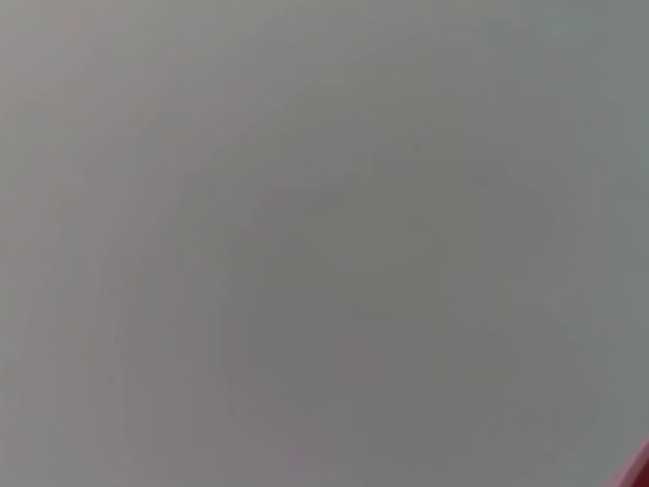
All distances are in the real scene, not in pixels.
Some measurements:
- How far is the spot at (191, 67) from the spot at (190, 289)? Reply in plain English.
- Roughly 12.4 centimetres.
- From the camera, how far is the spot at (157, 153)? Reply in plain English.
- The camera is 44.0 centimetres from the spot at (157, 153).
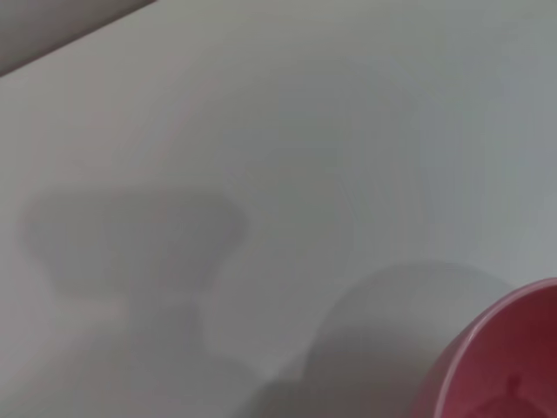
- How far is the spot at (42, 313) from the spot at (348, 217)? Reply in plain English.
- Roughly 15.4 centimetres.
- From the camera, how far is the spot at (379, 46)? Reply in plain English.
- The camera is 32.5 centimetres from the spot at (379, 46).
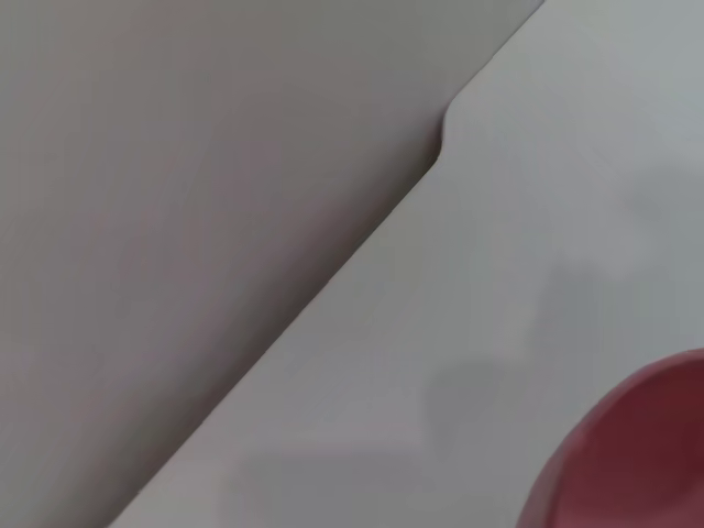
- How far is the spot at (253, 375) from the tabletop at (517, 276)? Reply in plain English.
- Roughly 16.1 centimetres.
- From the camera, how far is the spot at (476, 235)? Reply in plain English.
- The camera is 40.7 centimetres from the spot at (476, 235).
